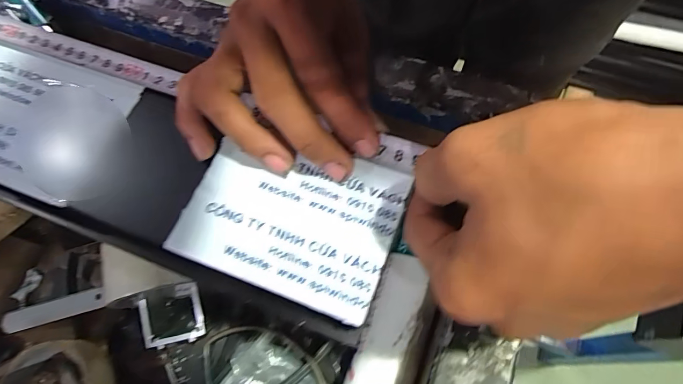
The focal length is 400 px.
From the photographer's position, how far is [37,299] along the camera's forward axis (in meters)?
0.339

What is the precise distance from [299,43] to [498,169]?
0.122 meters

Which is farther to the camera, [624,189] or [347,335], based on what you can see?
[347,335]

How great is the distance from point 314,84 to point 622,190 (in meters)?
0.140

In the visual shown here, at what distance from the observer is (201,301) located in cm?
31.2

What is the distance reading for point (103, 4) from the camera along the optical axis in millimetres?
362

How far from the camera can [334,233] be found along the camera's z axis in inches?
8.24

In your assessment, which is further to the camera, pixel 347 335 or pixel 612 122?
pixel 347 335

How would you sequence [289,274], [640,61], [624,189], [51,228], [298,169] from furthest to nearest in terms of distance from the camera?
1. [640,61]
2. [51,228]
3. [298,169]
4. [289,274]
5. [624,189]

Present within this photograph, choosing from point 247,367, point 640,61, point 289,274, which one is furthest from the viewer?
point 640,61

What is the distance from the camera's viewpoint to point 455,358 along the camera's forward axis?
0.229 m

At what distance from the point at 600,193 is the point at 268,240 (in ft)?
0.494

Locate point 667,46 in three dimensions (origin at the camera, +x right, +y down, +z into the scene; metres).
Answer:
(0.885, -0.394, 1.074)

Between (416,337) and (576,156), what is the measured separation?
210mm

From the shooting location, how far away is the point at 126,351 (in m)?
0.333

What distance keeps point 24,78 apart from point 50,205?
8.5cm

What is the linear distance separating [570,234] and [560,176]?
1.7cm

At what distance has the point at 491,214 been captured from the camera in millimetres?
130

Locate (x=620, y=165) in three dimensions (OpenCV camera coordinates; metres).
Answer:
(0.075, -0.007, 0.106)

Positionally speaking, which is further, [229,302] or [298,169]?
[229,302]

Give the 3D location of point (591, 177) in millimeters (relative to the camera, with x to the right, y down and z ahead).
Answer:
(69, -4, 110)

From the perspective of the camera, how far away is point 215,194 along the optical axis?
22.2 centimetres

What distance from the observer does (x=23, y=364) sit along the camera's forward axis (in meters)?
0.301
